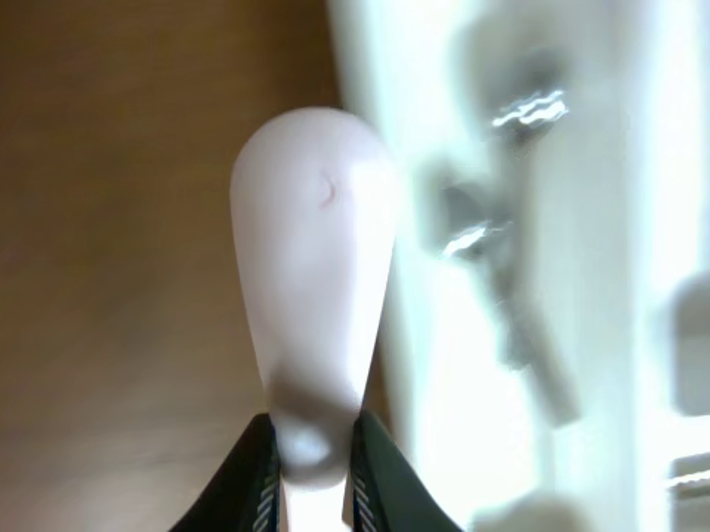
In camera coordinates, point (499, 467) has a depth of 24 centimetres.
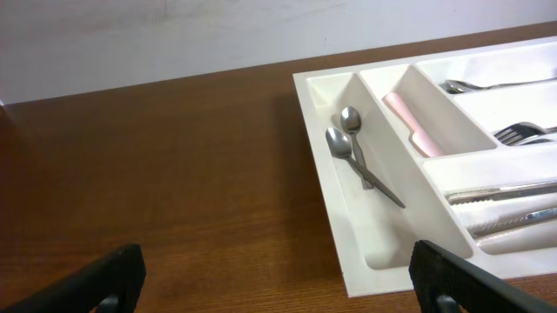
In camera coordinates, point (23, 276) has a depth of 27 centimetres.
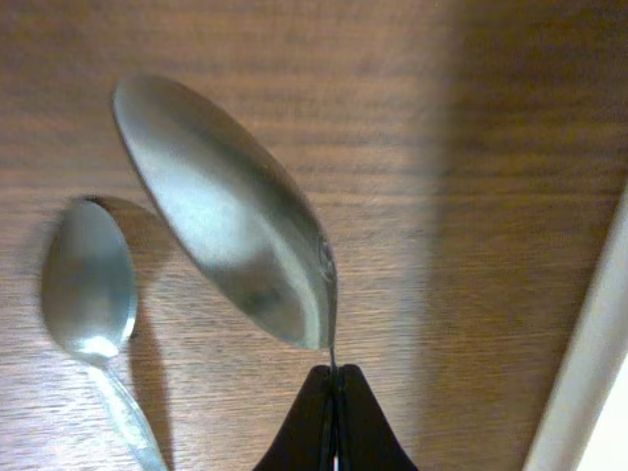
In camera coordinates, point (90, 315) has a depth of 12 centimetres.
